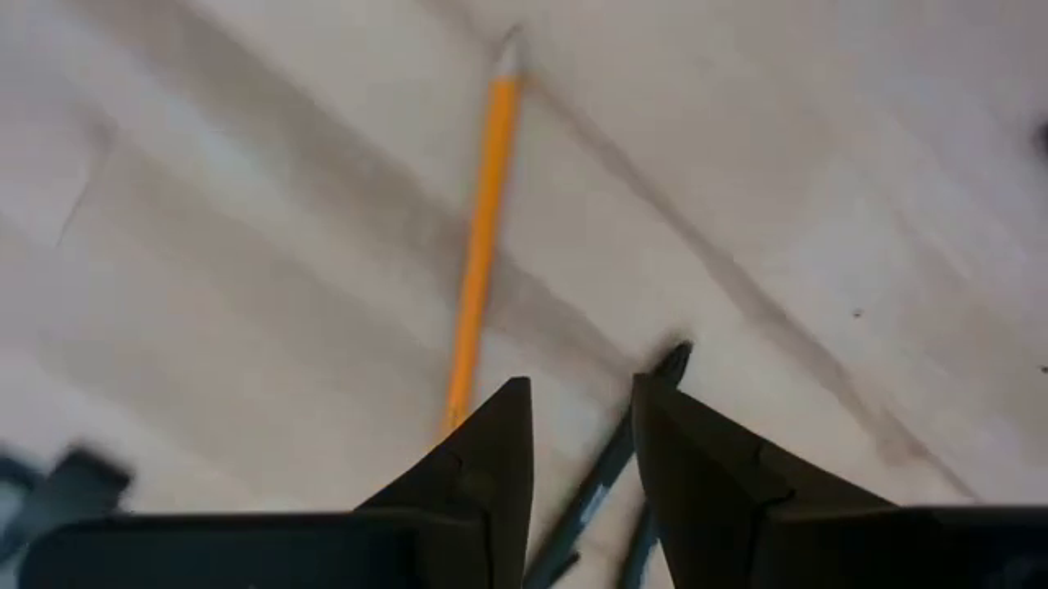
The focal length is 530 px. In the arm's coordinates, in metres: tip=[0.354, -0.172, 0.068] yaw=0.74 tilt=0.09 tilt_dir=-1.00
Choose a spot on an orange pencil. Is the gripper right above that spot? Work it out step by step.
Orange pencil: at (477, 264)
Where the gripper would land: (563, 262)
Error right in the image ≈ -0.028 m
Error up in the image ≈ 0.000 m
Image right, in the arm's axes = (cos(yaw), sin(yaw)) = (cos(0.74), sin(0.74)) = (0.738, 0.674)
Image up, in the arm's axes = (-sin(yaw), cos(yaw)) = (-0.674, 0.738)
Move = error right · image right + error up · image up = -0.028 · (0.738, 0.674) + 0.000 · (-0.674, 0.738) = (-0.021, -0.019) m
Target = tip + move = (0.354, -0.172) + (-0.021, -0.019) = (0.333, -0.191) m
Length of the move = √((-0.021)² + (-0.019)²) = 0.028 m
Lined up (within 0.02 m)? 0.028 ≥ 0.02, so no
